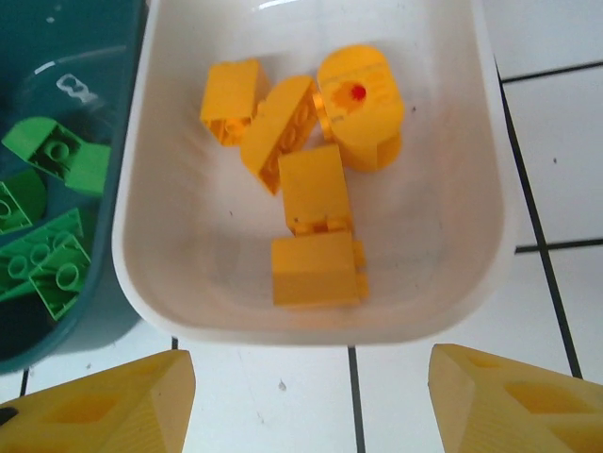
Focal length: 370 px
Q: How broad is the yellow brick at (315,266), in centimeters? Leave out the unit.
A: 4.0
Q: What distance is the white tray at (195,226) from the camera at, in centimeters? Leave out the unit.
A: 21.5
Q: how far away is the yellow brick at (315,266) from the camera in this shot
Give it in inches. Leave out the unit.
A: 6.7
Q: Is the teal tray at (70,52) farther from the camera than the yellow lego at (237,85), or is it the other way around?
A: teal tray
